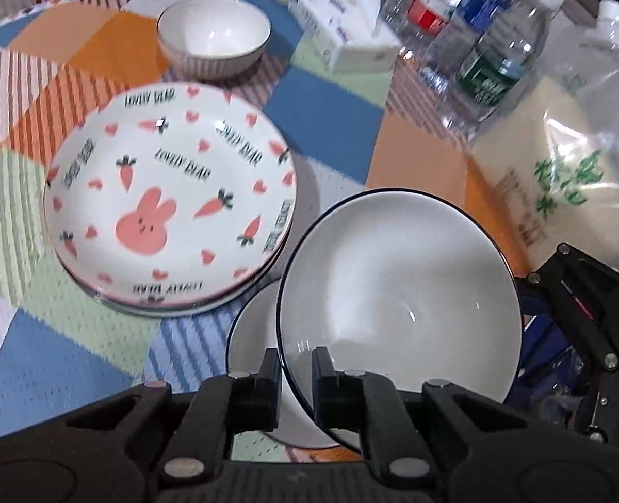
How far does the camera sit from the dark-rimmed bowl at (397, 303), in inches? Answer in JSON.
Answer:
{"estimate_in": 7.2}
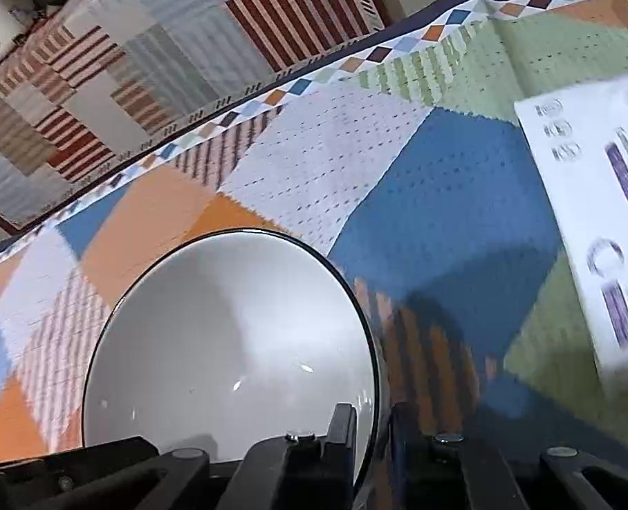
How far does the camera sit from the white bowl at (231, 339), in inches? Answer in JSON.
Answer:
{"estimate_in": 7.5}
